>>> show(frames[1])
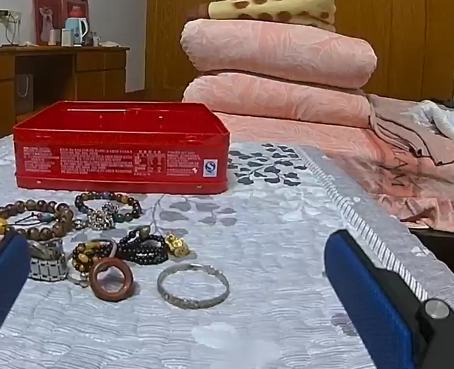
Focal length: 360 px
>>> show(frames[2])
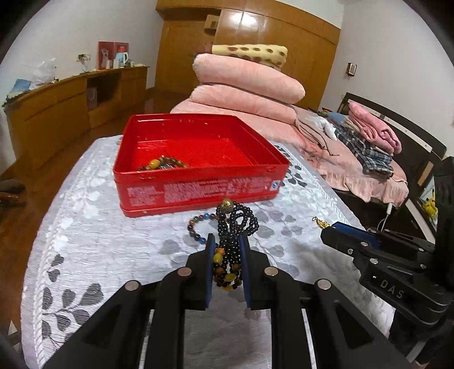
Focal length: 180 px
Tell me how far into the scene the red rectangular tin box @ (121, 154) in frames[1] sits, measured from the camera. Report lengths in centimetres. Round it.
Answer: 37 cm.
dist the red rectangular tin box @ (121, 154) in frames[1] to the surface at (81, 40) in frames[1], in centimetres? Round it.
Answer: 238 cm.
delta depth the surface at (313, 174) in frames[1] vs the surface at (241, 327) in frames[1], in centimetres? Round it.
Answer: 28 cm.
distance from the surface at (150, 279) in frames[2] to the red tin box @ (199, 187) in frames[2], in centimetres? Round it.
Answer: 12 cm.
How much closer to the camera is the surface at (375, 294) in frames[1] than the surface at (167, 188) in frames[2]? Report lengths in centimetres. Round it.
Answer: 11 cm.
